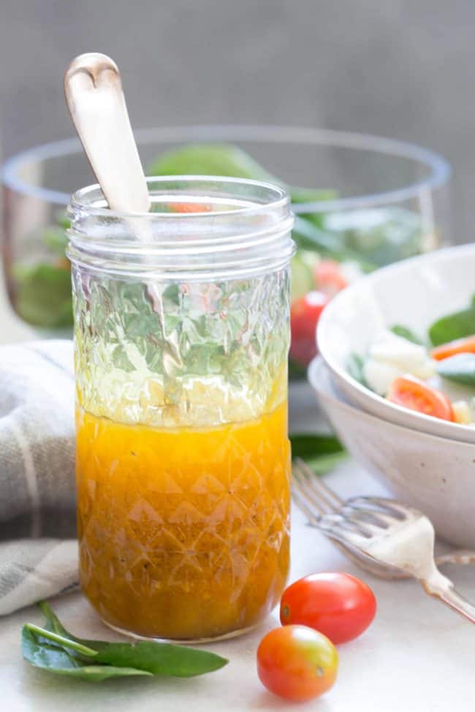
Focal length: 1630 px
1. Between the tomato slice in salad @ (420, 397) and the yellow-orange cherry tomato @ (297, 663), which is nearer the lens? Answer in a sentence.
The yellow-orange cherry tomato @ (297, 663) and the tomato slice in salad @ (420, 397) differ in depth, and the closer of them is the yellow-orange cherry tomato.
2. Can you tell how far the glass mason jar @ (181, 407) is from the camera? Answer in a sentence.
The glass mason jar @ (181, 407) sits 49.0 cm from the camera.
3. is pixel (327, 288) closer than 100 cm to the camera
yes
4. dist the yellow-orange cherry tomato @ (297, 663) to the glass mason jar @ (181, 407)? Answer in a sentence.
The straight-line distance between the yellow-orange cherry tomato @ (297, 663) and the glass mason jar @ (181, 407) is 8.4 cm.
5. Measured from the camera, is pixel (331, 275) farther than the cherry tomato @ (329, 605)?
yes
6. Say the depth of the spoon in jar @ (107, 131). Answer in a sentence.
The scene depth at the spoon in jar @ (107, 131) is 47.9 cm.
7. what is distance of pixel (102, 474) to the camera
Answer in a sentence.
Pixel (102, 474) lies at roughly 50.2 cm from the camera.
